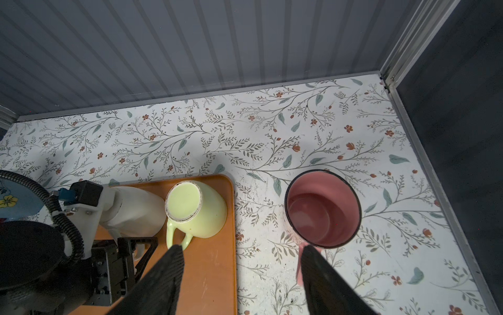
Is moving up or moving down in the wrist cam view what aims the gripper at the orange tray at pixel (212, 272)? Down
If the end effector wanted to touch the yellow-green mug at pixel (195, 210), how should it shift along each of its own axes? 0.069m left, 0.086m down, 0.125m forward
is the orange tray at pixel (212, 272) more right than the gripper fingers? No
